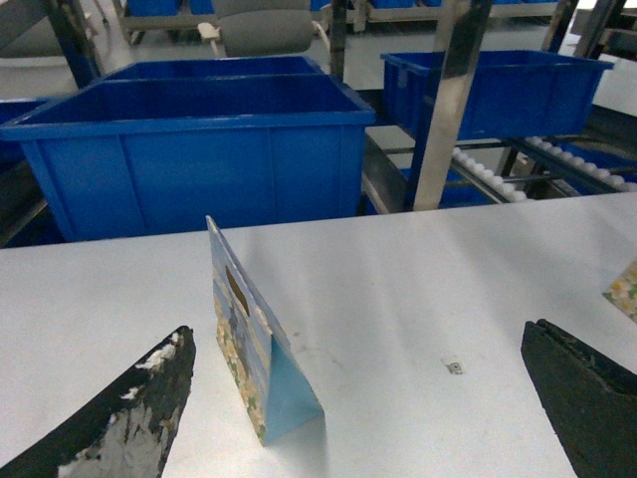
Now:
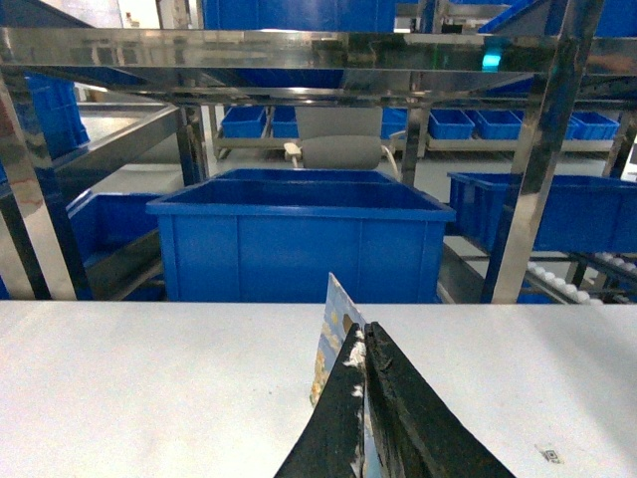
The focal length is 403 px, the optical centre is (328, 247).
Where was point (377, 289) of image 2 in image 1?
[295, 203]
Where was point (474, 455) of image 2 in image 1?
on the gripper
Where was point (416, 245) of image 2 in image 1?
[332, 153]
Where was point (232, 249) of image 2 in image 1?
[122, 174]
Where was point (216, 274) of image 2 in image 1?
[111, 204]
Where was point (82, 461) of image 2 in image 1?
out of view
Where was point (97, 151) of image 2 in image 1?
out of view
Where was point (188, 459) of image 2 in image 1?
hidden
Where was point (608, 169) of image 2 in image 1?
[549, 39]
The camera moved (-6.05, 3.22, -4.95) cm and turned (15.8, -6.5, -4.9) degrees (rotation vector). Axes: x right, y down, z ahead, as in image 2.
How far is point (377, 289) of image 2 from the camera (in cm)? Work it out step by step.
Match in image 1: (295, 203)
Lens distortion: small
With the camera's turn undone = (295, 203) rotated by (-15.8, 6.5, 4.9) degrees = (340, 314)
Parallax in x = 340 − 377 = -37 px
Pixels from centre = 340 − 328 = 12 px
Depth = (focal length × move right − pixels from centre × move ahead) ÷ parallax = (403 × (-6.05) − 12 × (-4.95)) ÷ (-37) = (-2438.15 − (-59.4)) ÷ (-37) = -2378.75 ÷ (-37) = 64.3 cm
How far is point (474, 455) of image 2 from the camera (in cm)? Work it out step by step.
Match in image 1: it moves with the camera, so can't triangulate
Estimated depth ≈ 6.2 cm
